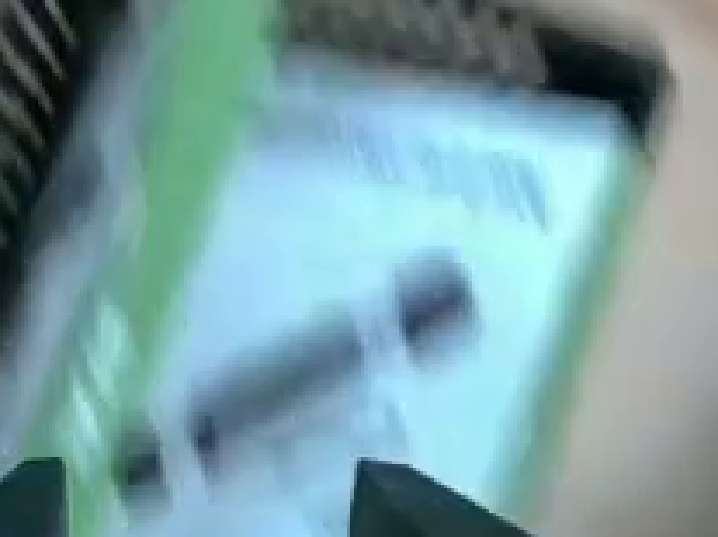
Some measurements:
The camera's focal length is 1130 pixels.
deeper object, the green packet at (369,351) vs the surface at (691,514): The surface at (691,514)
the surface at (223,479) observed depth: 17.8cm
estimated 3D distance, the green packet at (369,351) to the surface at (223,479): 3.1cm
closer to viewer the surface at (241,372) vs the surface at (143,251): The surface at (143,251)
